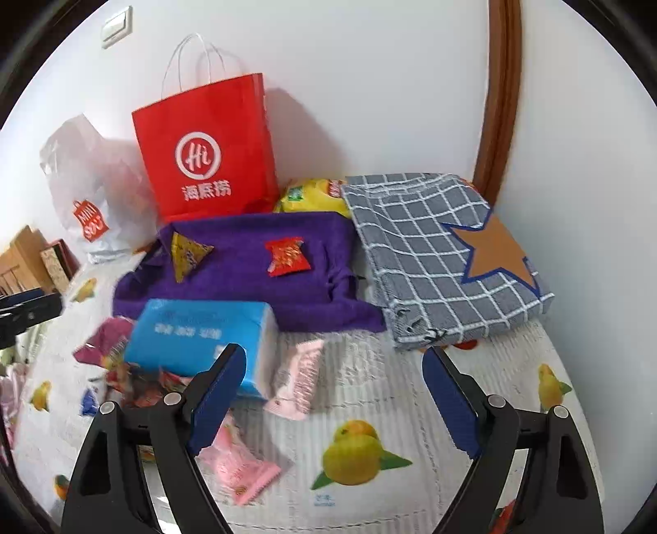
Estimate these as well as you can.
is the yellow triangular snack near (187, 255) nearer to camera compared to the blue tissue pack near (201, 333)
no
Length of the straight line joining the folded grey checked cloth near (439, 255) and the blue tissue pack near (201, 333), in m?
0.313 meters
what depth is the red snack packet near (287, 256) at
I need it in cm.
34.4 centimeters
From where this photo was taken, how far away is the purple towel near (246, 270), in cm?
34.9 centimeters
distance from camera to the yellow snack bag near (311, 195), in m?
0.432 meters
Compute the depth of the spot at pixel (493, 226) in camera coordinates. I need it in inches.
14.0 inches
